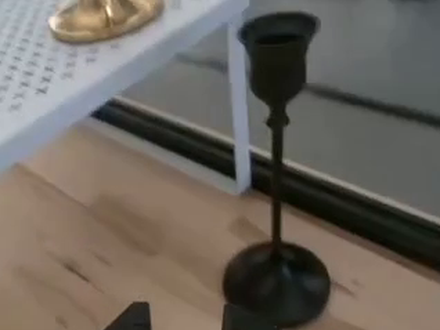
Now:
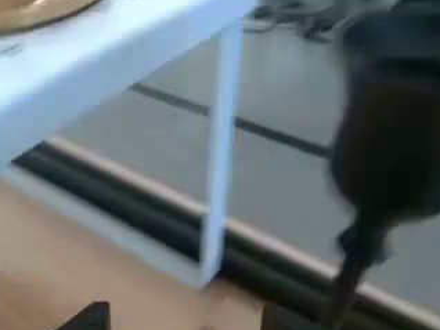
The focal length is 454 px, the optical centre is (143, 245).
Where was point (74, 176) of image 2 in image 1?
[152, 128]
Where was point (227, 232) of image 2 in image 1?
[251, 155]
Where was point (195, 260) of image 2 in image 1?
[233, 177]
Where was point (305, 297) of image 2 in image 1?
[307, 194]
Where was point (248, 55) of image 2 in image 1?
[330, 21]
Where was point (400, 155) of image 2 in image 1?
[264, 73]
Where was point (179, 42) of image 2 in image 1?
[198, 32]
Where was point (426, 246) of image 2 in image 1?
out of view
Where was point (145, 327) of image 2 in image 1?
[199, 219]
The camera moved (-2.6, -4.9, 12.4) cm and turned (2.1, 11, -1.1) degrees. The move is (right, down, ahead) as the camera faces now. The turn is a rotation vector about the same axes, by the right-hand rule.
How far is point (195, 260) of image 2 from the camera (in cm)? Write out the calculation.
Same point in image 1: (233, 177)
Lens distortion: small
Corrected for the turn = (233, 177) rotated by (-2.1, -11, 1.1) degrees = (146, 196)
Parallax in y = 196 − 260 = -64 px
Pixels from centre = 196 − 245 = -49 px
Depth = (focal length × move down − pixels from centre × move ahead) ÷ parallax = (454 × (-4.9) − (-49) × 12.4) ÷ (-64) = (-2224.6 − (-607.6)) ÷ (-64) = -1617 ÷ (-64) = 25.3 cm
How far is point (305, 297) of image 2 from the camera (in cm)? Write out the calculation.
Same point in image 1: (307, 194)
Lens distortion: small
Corrected for the turn = (307, 194) rotated by (-2.1, -11, 1.1) degrees = (214, 215)
Parallax in x = 214 − 305 = -91 px
Pixels from centre = 214 − 143 = 71 px
Depth = (focal length × move right − pixels from centre × move ahead) ÷ parallax = (454 × (-2.6) − 71 × 12.4) ÷ (-91) = (-1180.4 − 880.4) ÷ (-91) = -2060.8 ÷ (-91) = 22.6 cm
